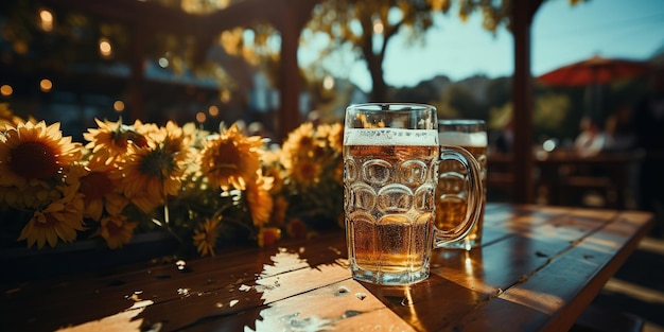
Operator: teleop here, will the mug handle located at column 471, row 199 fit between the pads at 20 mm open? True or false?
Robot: false
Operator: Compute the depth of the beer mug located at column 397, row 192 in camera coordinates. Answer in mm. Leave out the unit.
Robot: 548
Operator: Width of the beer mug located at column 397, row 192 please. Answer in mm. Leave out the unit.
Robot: 140
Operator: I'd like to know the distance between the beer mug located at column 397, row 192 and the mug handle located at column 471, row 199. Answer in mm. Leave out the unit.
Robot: 80
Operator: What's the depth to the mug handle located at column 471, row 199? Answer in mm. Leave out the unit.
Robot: 556
